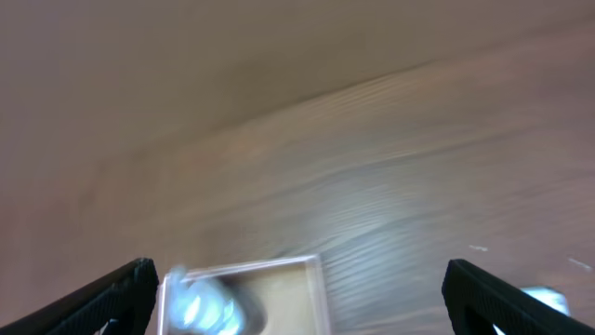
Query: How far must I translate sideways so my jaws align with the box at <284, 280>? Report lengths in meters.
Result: For the box at <284, 280>: 0.017 m to the left.
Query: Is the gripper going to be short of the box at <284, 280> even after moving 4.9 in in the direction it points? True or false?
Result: True
